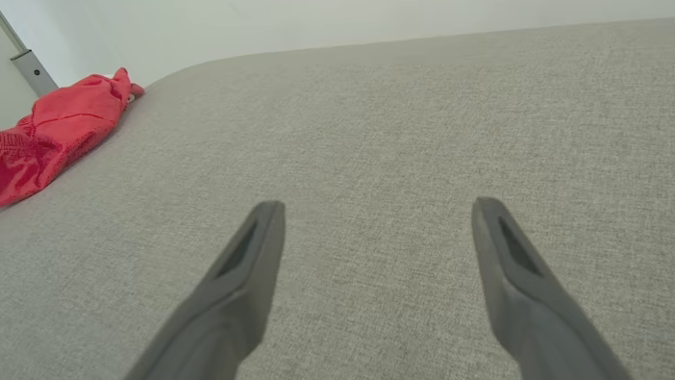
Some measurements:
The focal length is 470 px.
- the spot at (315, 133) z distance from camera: 0.315m.
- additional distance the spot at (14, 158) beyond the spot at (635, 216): 0.257m.
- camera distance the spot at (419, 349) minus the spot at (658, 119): -0.043m.
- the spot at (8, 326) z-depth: 0.292m.
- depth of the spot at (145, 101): 0.543m.
